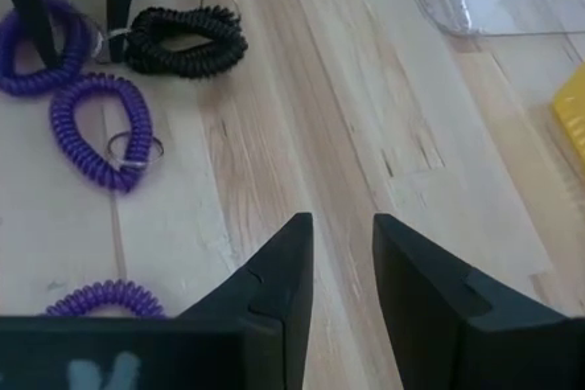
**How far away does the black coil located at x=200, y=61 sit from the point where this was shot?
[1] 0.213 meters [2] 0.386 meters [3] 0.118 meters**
1

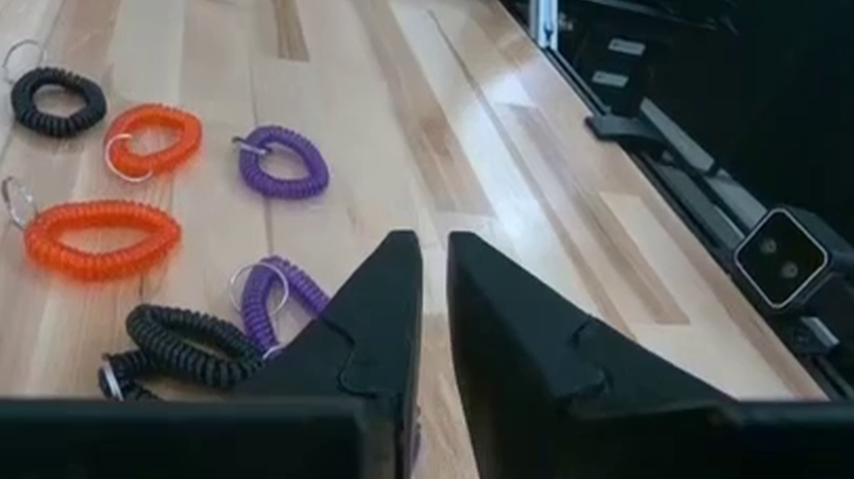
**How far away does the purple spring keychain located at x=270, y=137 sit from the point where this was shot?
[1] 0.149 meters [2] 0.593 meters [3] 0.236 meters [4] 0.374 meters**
4

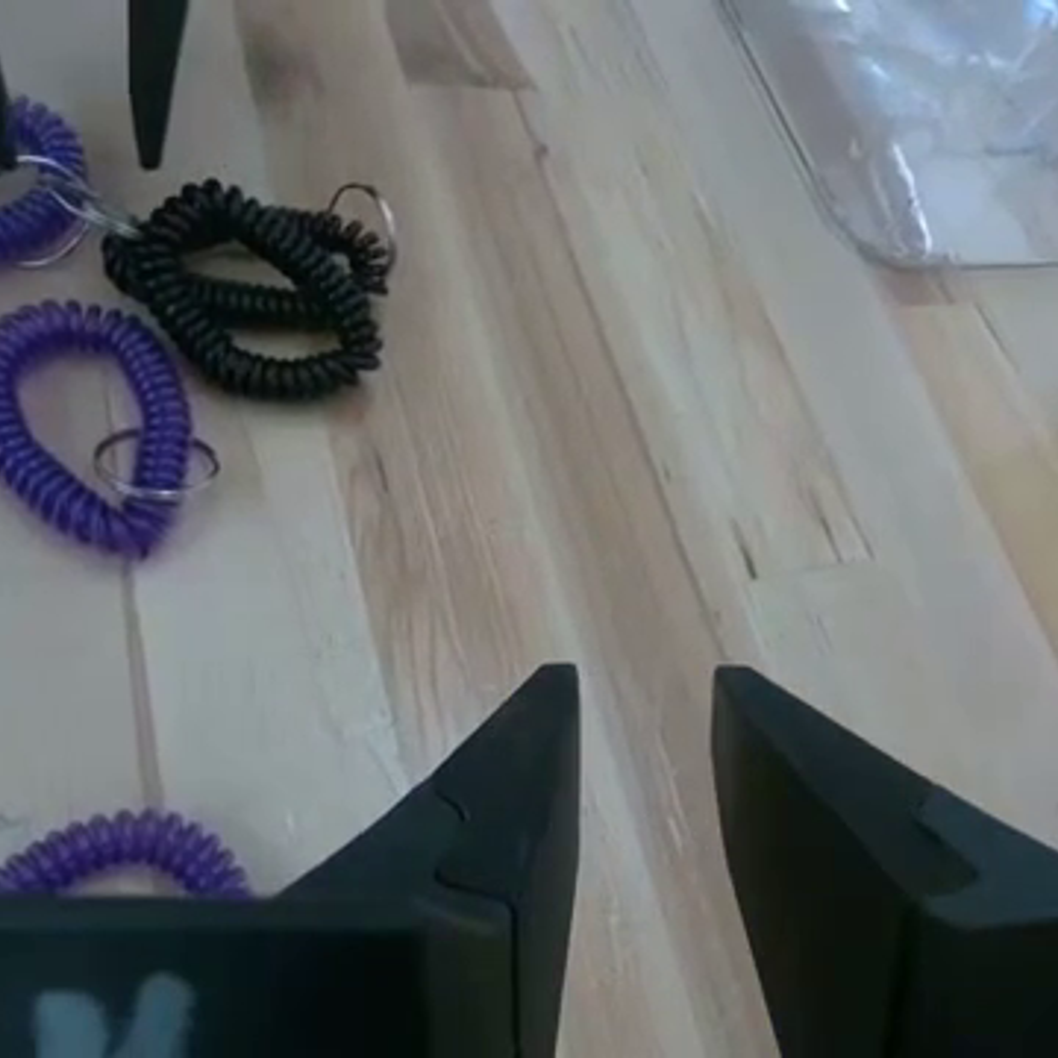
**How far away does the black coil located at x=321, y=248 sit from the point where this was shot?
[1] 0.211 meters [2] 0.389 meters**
1

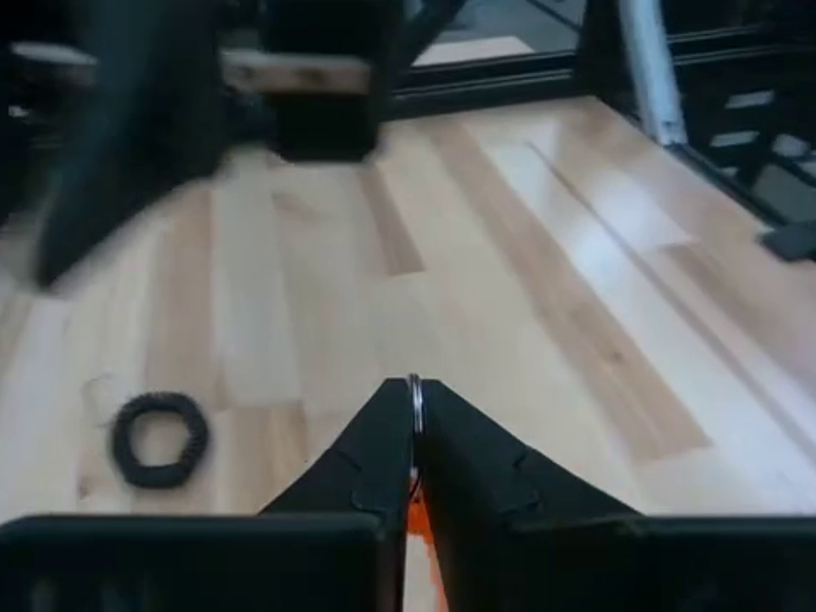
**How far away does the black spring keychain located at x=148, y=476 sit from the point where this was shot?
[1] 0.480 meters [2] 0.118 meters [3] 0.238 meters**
3

